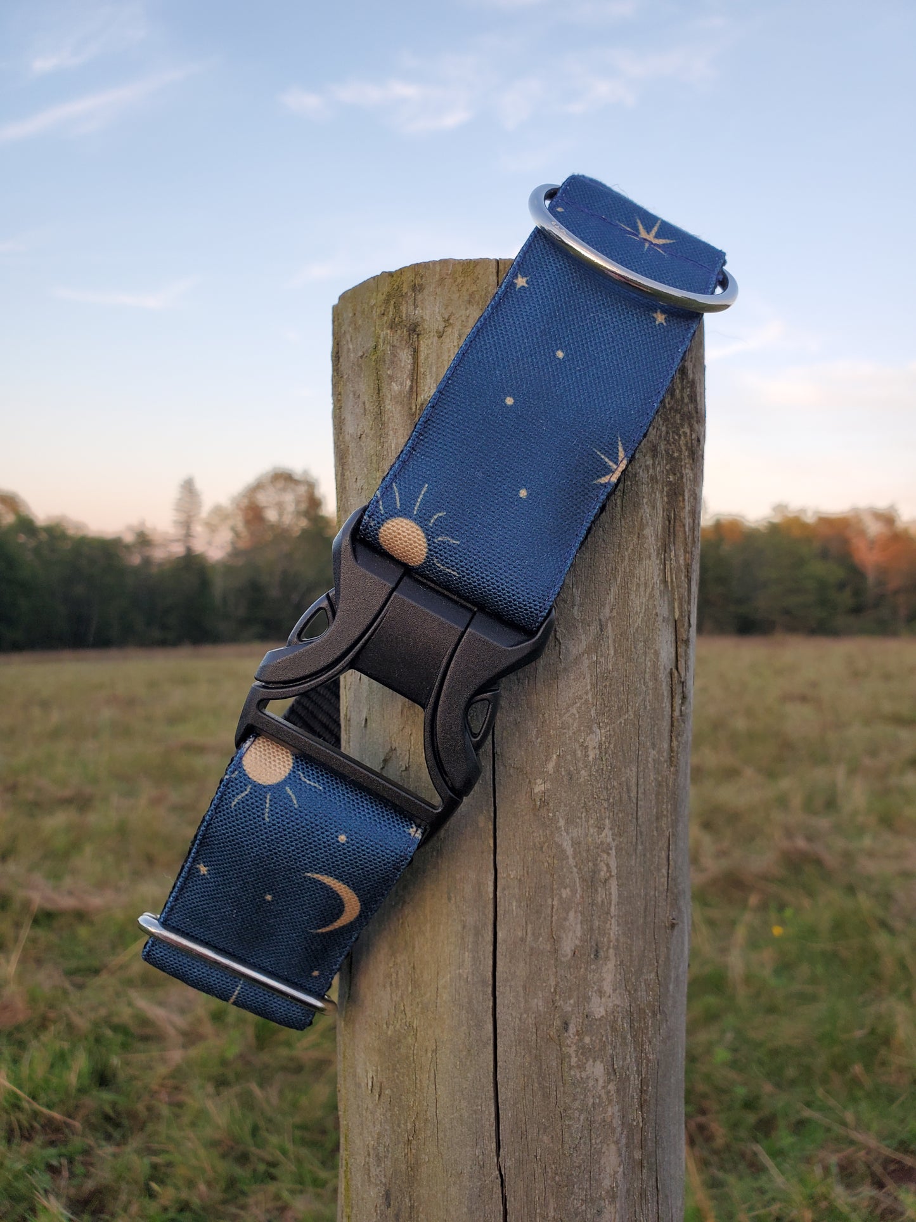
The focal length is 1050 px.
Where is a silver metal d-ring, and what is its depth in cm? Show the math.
Position in the image: (618, 267)
Endpoints: (528, 209), (721, 309)
Size in the image = √((721 − 528)² + (309 − 209)²) = 217 px
Physical size ≈ 4.5 cm
Distance = focal length × physical size ÷ size in the image = 1050 × 4.5 ÷ 217 = 21.8 cm
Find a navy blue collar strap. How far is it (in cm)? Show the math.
Position in the image: (433, 597)
Endpoints: (214, 994), (648, 212)
Size in the image = √((648 − 214)² + (994 − 212)²) = 894 px
Physical size ≈ 18.8 cm
Distance = focal length × physical size ÷ size in the image = 1050 × 18.8 ÷ 894 = 22.1 cm
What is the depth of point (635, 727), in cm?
23.6
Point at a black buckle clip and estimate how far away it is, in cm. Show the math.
Position in the image: (399, 661)
Endpoints: (297, 624), (495, 715)
Size in the image = √((495 − 297)² + (715 − 624)²) = 218 px
Physical size ≈ 4.4 cm
Distance = focal length × physical size ÷ size in the image = 1050 × 4.4 ÷ 218 = 21.2 cm
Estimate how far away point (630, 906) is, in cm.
23.7
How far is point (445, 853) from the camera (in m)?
0.233
